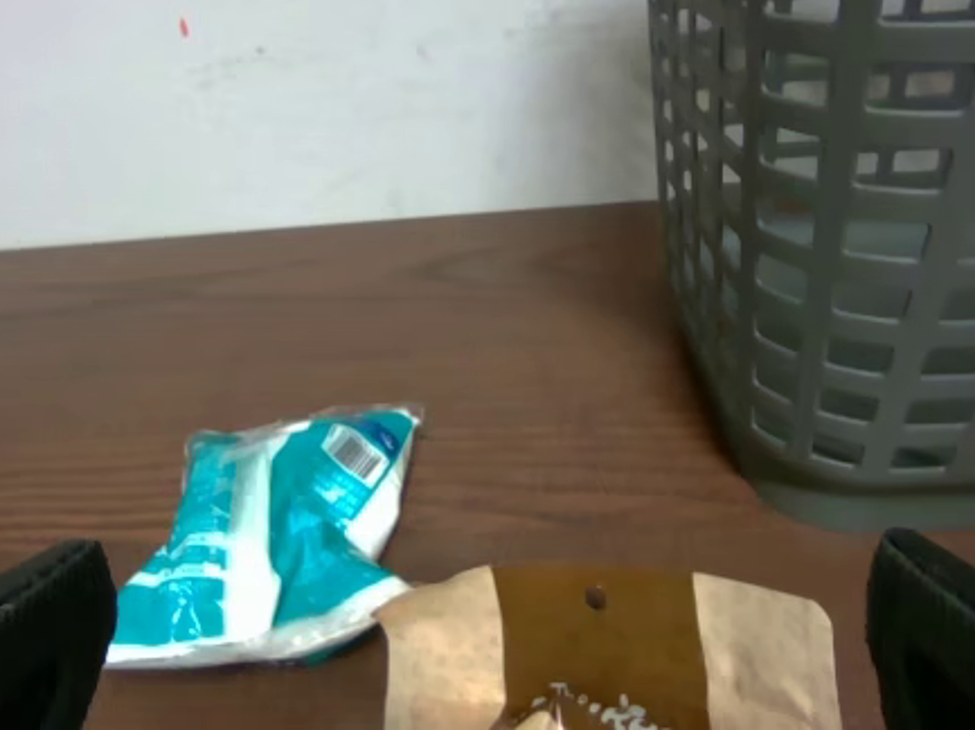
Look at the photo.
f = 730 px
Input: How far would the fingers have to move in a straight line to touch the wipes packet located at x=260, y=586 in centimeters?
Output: 18.6
